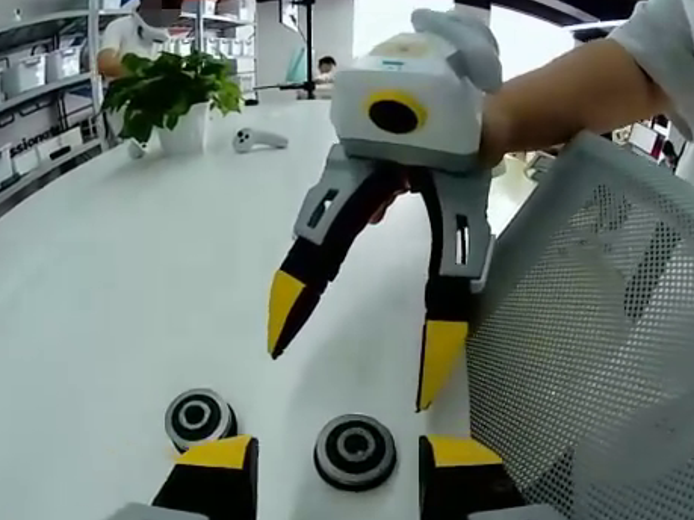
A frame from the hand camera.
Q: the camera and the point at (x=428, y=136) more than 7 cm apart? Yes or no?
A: yes
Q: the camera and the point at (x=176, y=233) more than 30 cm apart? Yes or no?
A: yes
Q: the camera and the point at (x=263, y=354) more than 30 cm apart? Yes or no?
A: no
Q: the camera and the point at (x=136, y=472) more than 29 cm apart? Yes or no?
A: no
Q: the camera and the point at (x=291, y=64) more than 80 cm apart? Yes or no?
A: yes
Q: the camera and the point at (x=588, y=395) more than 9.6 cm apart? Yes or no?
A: yes
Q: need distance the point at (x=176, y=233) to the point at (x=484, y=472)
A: 39.8 cm
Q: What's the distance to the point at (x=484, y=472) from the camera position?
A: 7.3 cm
